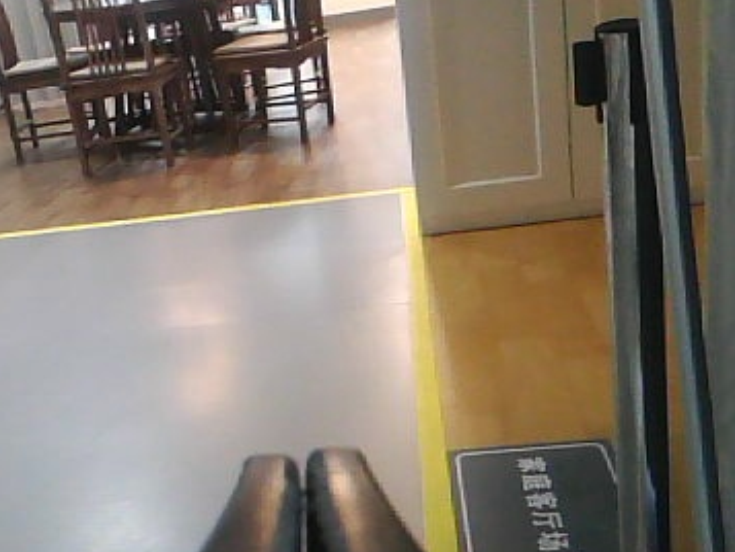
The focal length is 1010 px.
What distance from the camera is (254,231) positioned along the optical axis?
3639mm

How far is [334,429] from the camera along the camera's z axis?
2.185 m

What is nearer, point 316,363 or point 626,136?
point 626,136

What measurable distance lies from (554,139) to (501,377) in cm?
118.5

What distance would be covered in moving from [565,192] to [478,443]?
1.455 metres

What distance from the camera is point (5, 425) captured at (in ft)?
7.904

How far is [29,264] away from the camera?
3.635 metres

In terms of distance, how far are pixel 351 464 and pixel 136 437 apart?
224.2 centimetres

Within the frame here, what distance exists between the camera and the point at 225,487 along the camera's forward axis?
2010 mm

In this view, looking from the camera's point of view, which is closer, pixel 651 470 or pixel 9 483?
pixel 651 470

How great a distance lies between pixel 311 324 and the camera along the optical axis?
275.3 cm

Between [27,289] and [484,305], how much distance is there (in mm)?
1594

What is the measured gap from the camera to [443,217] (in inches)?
132.00

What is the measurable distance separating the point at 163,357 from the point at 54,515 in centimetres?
73.8

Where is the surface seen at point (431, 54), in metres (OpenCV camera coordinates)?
(0.196, -0.688, 3.183)

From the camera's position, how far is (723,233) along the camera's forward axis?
131.7 centimetres

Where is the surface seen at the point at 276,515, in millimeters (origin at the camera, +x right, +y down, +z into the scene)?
(-9, 23, 99)

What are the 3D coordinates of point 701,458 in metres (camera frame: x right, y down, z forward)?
(0.292, 0.160, 0.925)

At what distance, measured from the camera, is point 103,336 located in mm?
2865

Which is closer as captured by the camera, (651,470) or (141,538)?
(651,470)

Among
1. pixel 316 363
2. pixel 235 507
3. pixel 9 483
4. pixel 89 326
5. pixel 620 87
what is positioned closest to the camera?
pixel 235 507

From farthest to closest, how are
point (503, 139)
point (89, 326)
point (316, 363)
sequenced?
point (503, 139)
point (89, 326)
point (316, 363)

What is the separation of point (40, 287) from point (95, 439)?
1251mm
